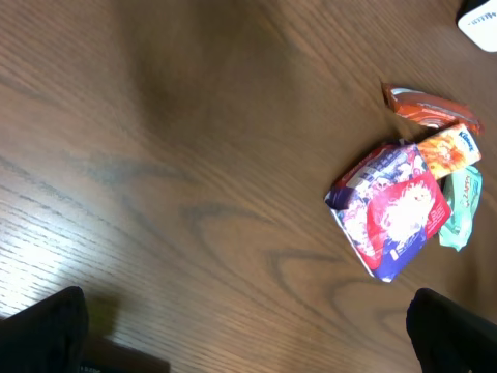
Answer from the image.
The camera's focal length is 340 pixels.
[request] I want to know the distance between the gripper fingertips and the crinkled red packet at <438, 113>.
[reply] Around 42.5 centimeters, I'd say.
